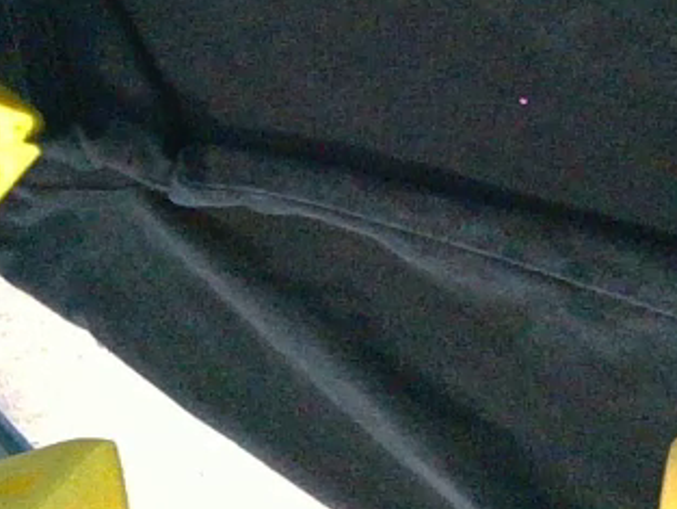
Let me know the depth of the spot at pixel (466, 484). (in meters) 0.252 meters
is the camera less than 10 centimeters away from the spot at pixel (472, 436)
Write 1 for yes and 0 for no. 0
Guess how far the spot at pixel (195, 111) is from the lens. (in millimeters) 324 millimeters
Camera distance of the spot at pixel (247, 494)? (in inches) 13.3 inches
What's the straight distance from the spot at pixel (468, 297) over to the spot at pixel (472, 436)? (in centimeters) 4.0 centimeters
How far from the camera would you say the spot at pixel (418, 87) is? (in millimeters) 244 millimeters
